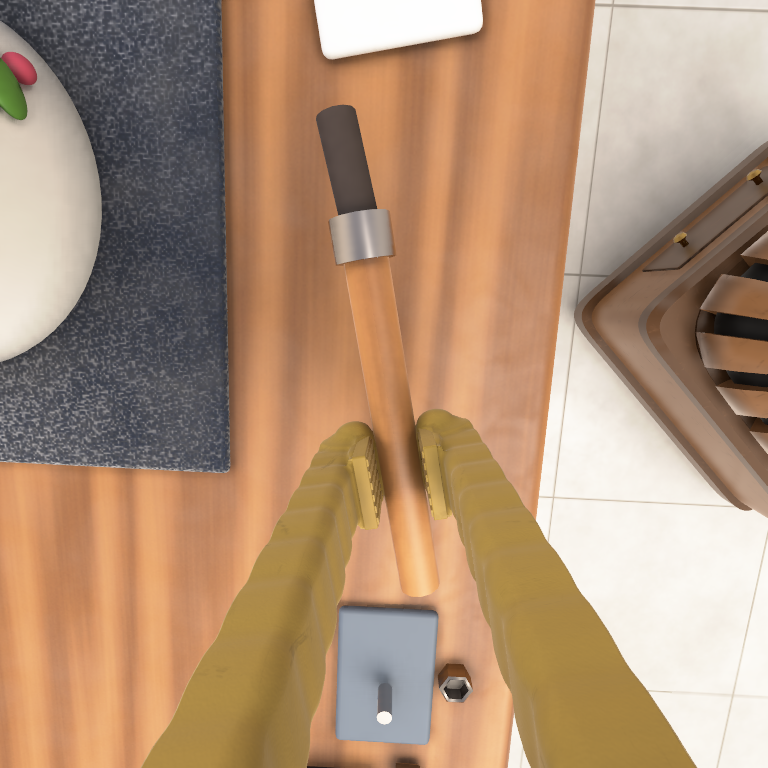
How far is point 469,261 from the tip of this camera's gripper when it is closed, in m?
0.135

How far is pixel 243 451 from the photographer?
0.321 metres

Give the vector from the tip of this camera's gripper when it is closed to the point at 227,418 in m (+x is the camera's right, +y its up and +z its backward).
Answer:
(-0.109, 0.014, -0.079)

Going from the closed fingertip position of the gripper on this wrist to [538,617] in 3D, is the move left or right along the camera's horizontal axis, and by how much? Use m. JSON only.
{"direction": "right", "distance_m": 0.022}

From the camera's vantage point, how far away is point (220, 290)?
29.3cm

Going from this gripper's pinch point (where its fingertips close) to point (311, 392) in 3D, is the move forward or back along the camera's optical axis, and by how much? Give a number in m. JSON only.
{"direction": "forward", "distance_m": 0.081}

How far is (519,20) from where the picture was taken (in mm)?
268

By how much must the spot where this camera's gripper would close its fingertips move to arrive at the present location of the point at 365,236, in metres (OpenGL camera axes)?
(-0.015, 0.097, 0.035)

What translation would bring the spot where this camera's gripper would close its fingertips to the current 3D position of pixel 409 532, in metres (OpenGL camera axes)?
(0.004, -0.033, 0.006)

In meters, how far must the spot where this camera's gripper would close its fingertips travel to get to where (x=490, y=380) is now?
0.105

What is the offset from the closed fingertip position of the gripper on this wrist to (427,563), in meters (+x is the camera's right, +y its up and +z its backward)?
(0.013, -0.049, 0.001)

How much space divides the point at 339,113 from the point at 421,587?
0.213m

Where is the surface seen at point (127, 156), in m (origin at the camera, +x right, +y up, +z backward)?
(-0.149, 0.132, -0.279)

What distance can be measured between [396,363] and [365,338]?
0.017 m

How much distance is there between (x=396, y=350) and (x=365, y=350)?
14 mm

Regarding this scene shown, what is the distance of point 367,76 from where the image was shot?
275 millimetres

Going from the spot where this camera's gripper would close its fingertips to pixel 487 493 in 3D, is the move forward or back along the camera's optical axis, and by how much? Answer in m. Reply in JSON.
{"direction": "back", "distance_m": 0.085}

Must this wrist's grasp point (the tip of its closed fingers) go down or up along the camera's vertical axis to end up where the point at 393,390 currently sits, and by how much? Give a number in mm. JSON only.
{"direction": "up", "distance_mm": 33}

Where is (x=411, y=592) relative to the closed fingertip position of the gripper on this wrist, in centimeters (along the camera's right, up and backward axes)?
(0.6, -6.4, -0.1)

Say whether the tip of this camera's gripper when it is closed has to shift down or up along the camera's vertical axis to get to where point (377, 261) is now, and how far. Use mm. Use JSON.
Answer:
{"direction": "up", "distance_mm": 88}
